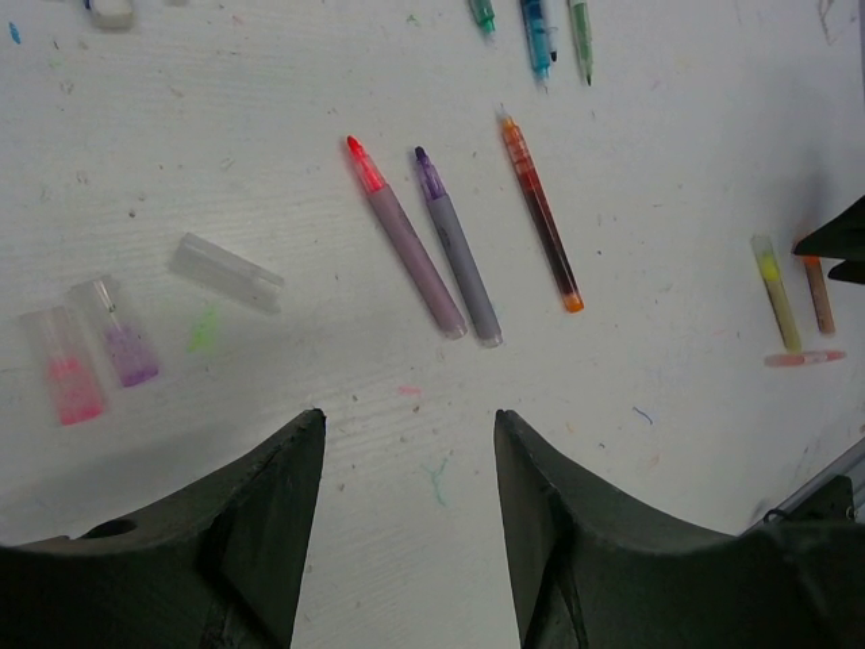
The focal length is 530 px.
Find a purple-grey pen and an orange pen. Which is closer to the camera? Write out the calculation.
Purple-grey pen: at (442, 212), depth: about 25.3 cm
Orange pen: at (521, 158), depth: about 28.4 cm
Compare the depths: 25.3 < 28.4
Closer to the camera: purple-grey pen
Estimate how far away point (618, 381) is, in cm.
34.0
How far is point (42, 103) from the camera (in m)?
0.174
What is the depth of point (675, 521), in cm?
7.6
